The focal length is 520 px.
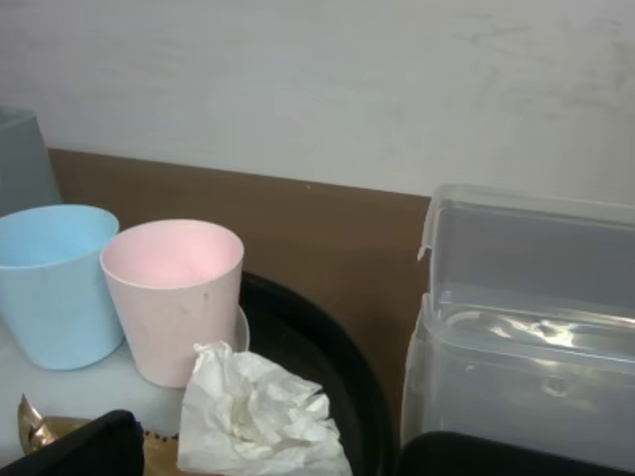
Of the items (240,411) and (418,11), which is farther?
(418,11)

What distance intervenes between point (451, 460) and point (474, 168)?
1.333 ft

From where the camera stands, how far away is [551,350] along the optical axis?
213 millimetres

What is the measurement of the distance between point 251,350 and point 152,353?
74mm

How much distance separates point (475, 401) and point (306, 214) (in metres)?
0.356

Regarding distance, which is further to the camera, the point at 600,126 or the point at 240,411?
the point at 600,126

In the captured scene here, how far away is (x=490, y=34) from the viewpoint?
51.9cm

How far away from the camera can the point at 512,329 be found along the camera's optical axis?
0.384 m

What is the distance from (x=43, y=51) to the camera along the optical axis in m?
0.671

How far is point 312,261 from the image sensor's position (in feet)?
1.583

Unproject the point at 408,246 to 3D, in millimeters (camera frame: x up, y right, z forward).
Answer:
(-9, 92, 508)

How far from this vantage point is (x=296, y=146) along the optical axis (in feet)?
2.090

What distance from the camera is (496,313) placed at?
401mm

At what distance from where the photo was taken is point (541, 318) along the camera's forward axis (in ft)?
1.293

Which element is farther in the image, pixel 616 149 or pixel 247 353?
pixel 616 149

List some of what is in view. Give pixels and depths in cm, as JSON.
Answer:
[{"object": "napkin", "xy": [261, 419], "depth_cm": 23.4}]

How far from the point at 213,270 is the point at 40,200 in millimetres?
272

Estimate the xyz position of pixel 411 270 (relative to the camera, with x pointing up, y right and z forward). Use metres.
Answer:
(-0.030, 0.088, 0.469)
